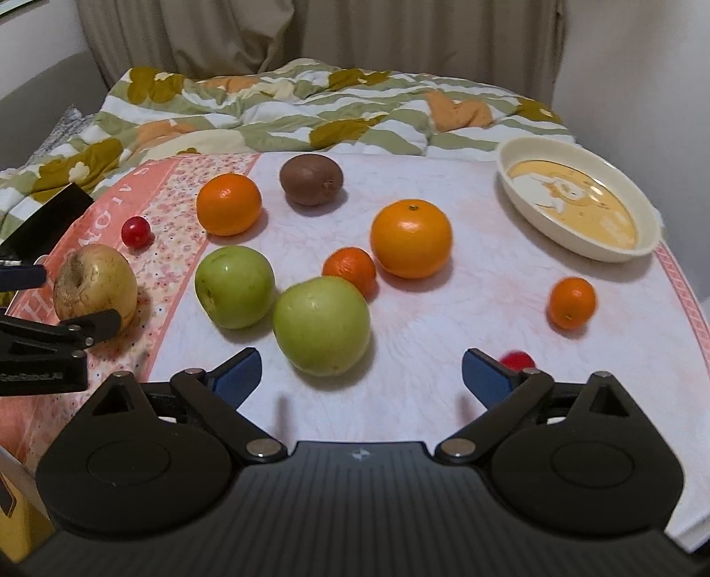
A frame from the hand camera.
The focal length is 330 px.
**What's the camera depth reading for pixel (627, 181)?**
28.8 centimeters

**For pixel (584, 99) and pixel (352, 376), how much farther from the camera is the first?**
67.7 centimeters

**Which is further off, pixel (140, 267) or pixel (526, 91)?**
pixel (526, 91)

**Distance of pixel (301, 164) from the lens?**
27.4 centimeters

